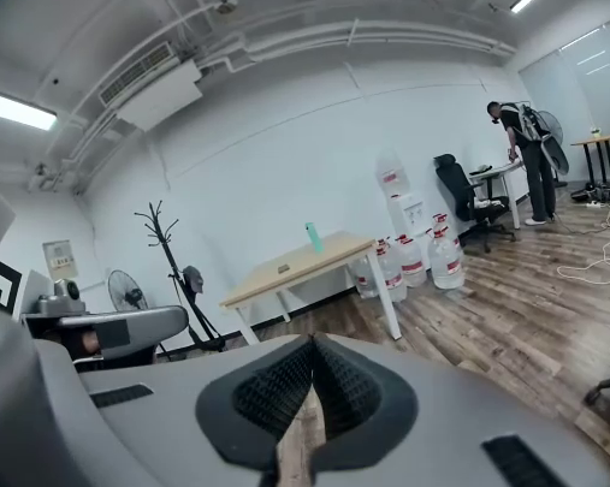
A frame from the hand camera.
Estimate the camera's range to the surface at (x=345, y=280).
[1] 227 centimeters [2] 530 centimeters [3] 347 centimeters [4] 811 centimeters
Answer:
1
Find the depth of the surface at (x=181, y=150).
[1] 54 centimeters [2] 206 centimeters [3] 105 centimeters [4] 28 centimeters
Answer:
2
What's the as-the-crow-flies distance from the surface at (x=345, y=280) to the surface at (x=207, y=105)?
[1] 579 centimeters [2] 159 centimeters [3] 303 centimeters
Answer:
3
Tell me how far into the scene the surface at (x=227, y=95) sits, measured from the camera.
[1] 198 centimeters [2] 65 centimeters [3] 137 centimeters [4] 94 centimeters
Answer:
1
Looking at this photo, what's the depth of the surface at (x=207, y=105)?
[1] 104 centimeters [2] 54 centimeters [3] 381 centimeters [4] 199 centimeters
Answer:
4
